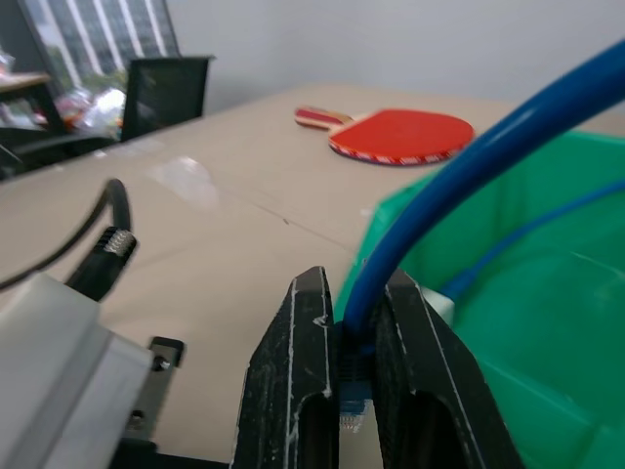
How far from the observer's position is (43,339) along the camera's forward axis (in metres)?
0.08

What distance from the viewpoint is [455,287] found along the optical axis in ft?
0.68

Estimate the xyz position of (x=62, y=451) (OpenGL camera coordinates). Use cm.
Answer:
(-5.2, -4.6, -8.1)

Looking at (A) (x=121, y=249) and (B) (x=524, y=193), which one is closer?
(A) (x=121, y=249)

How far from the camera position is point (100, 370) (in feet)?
0.30

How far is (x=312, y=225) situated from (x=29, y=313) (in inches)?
9.55

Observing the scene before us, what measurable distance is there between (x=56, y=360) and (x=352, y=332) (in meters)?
0.06

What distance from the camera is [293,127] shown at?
22.36 inches

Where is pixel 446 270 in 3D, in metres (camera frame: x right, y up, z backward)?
(0.075, -0.019, -0.207)

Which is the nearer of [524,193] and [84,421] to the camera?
[84,421]

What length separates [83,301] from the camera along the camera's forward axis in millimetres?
89

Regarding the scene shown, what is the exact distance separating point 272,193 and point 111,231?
26.0cm

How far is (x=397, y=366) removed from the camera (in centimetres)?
6.3

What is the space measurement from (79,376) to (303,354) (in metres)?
0.06

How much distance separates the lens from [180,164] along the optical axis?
485 millimetres

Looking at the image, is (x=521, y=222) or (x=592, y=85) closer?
(x=592, y=85)

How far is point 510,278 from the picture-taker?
0.743 ft
